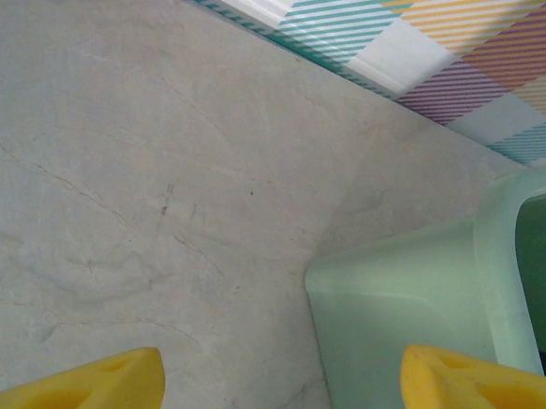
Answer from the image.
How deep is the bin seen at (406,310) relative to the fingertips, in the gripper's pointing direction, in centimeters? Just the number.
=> 9.8
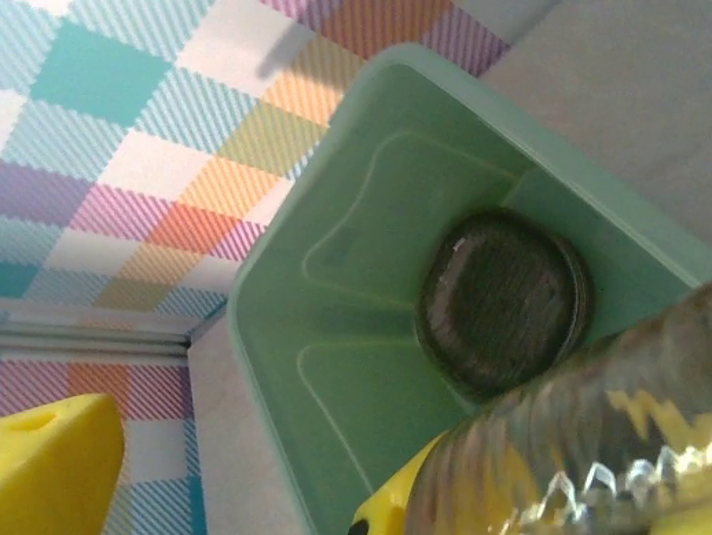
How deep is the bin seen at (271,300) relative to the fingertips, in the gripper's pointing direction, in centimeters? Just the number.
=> 28.6
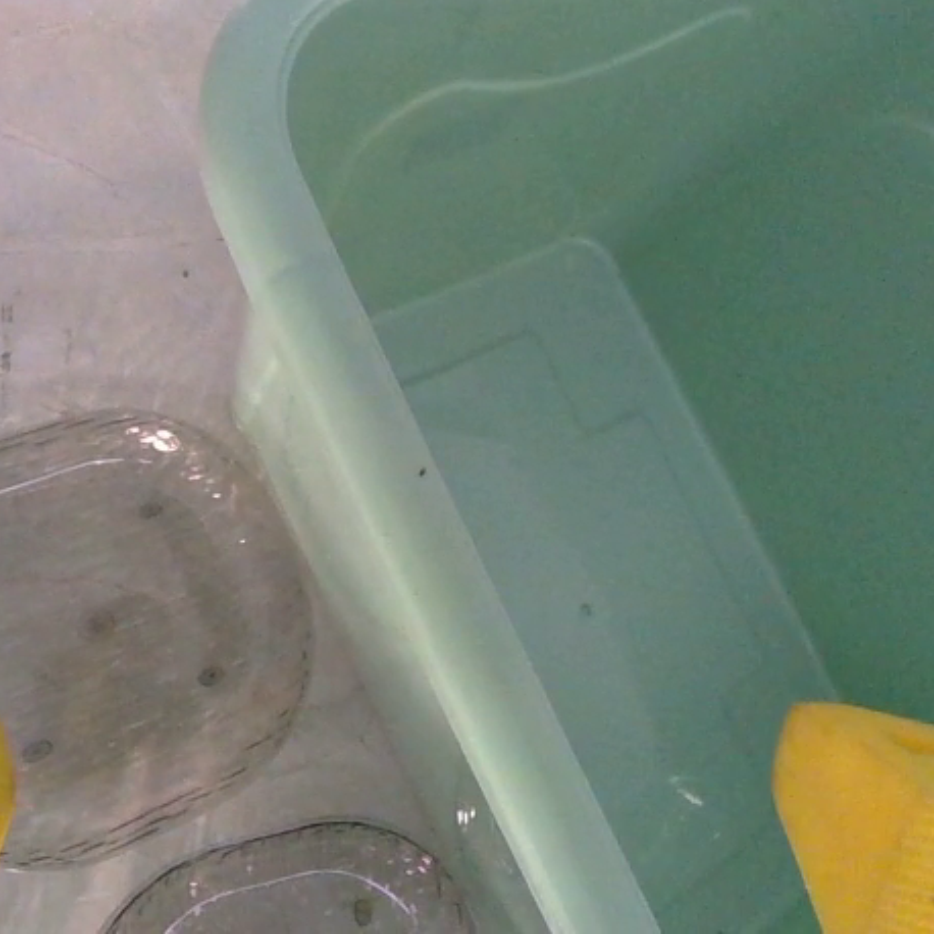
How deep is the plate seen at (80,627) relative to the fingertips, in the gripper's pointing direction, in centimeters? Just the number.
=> 16.2
